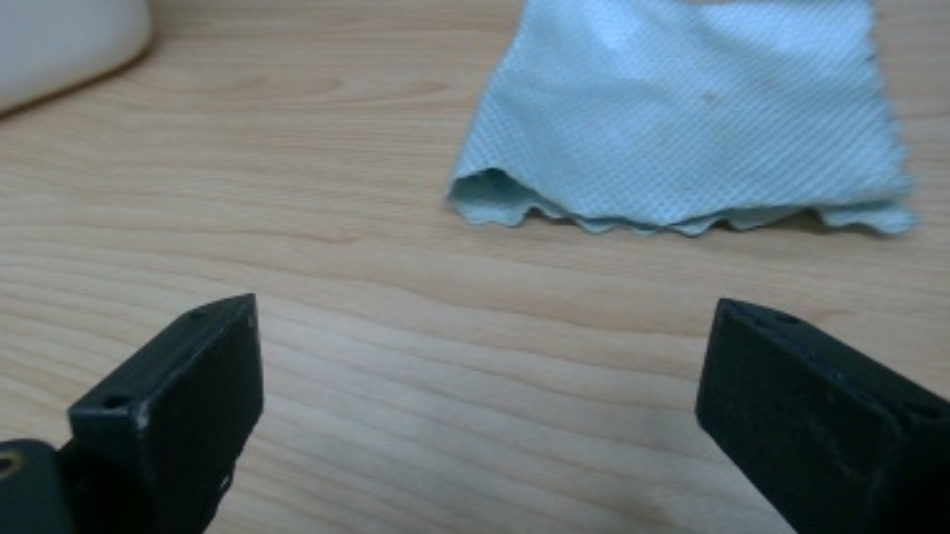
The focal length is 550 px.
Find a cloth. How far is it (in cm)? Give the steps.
Position in the image: (683, 114)
Endpoints: (475, 117), (893, 117)
Apparent span = 893 - 475 = 418 px
Real span ≈ 12.9 cm
Distance = focal length * real span / apparent span = 550 * 12.9 / 418 = 17.0 cm
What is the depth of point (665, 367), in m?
0.133
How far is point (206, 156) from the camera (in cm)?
22.7
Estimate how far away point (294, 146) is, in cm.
22.1
